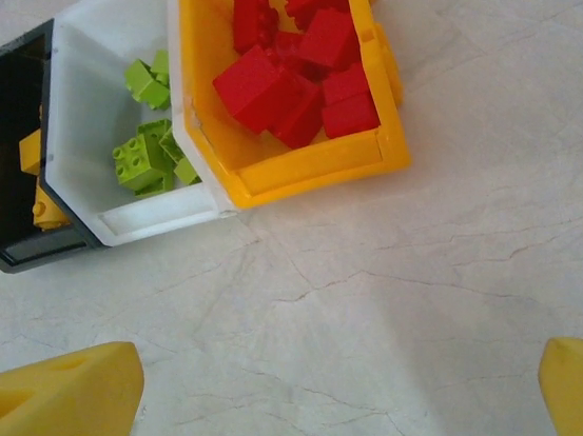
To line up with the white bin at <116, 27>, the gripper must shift left.
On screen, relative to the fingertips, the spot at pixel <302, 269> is higher.
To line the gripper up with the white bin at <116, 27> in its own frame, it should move 17.6 centimetres left and 5.5 centimetres up.
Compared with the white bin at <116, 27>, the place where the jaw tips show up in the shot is lower.
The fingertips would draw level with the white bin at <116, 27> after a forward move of 29.0 centimetres.
